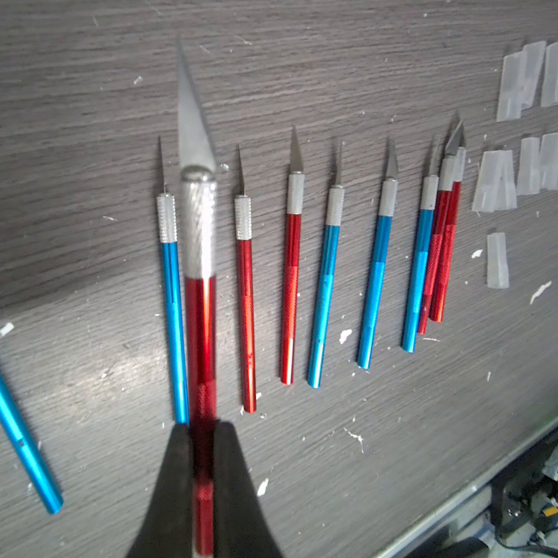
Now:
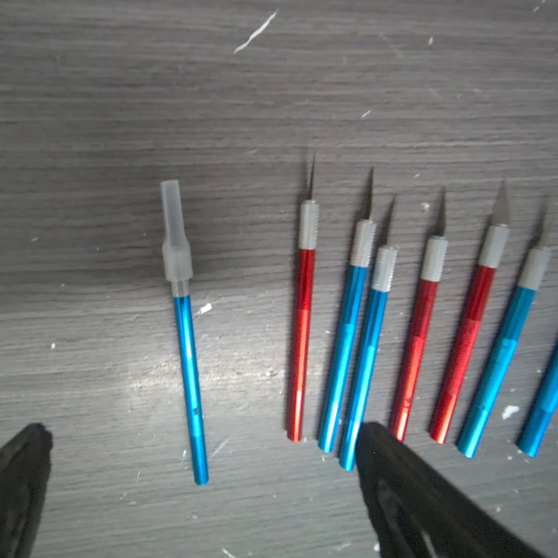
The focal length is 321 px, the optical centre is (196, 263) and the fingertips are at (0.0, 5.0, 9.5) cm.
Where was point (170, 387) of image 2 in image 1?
out of view
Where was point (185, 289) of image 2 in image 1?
out of view
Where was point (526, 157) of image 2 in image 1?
[309, 104]
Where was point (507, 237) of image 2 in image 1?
[304, 183]
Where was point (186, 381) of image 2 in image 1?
[0, 415]
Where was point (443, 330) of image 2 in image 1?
[271, 281]
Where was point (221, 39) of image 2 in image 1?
out of view
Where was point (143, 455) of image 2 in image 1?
out of view
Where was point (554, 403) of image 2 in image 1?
[374, 318]
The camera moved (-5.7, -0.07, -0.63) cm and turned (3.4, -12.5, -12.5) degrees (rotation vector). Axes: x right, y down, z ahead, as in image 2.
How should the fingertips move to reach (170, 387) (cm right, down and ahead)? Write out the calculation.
In image 1: out of view, so can't triangulate
Estimated depth ≈ 15.5 cm
Right of the camera ≈ -1.3 cm
Down from the camera ≈ 5.6 cm
From the fingertips = (right, down, depth) − fingertips = (-1.3, 5.6, 15.5) − (0.0, 5.0, 9.5) = (-1.3, 0.6, 6.0) cm
Between the fingers? no
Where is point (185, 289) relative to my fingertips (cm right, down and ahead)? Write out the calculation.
In image 1: out of view, so can't triangulate
Estimated depth ≈ 14.0 cm
Right of the camera = (x − centre x) × depth / focal length = (185 − 196) × 14.0 / 321 = -0.5 cm
Down from the camera = (y − centre y) × depth / focal length = (289 − 263) × 14.0 / 321 = 1.1 cm
From the fingertips = (right, down, depth) − fingertips = (-0.5, 1.1, 14.0) − (0.0, 5.0, 9.5) = (-0.5, -3.9, 4.5) cm
Between the fingers? no
